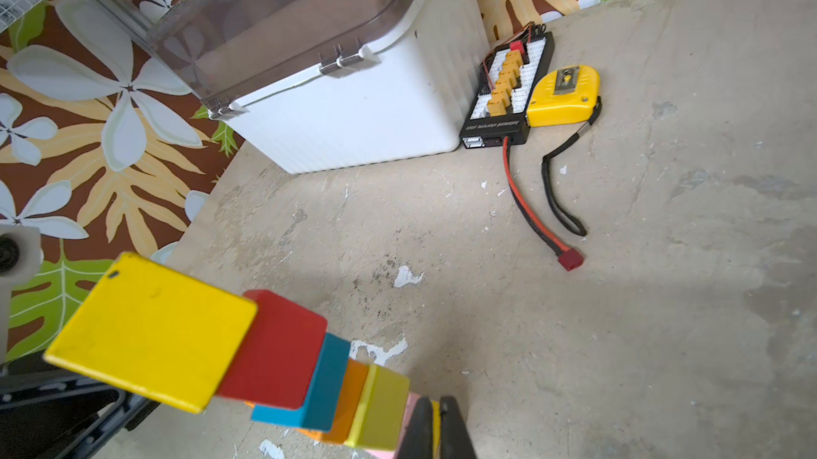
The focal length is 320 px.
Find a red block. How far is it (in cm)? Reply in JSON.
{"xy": [271, 368], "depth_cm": 10.0}
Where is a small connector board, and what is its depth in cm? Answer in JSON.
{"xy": [517, 65], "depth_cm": 34.1}
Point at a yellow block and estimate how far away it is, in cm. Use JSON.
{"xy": [155, 331], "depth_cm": 8.6}
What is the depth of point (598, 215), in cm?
23.6
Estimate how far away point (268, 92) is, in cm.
33.5
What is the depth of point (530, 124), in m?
0.304
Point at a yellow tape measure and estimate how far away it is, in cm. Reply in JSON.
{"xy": [564, 97], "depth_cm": 28.0}
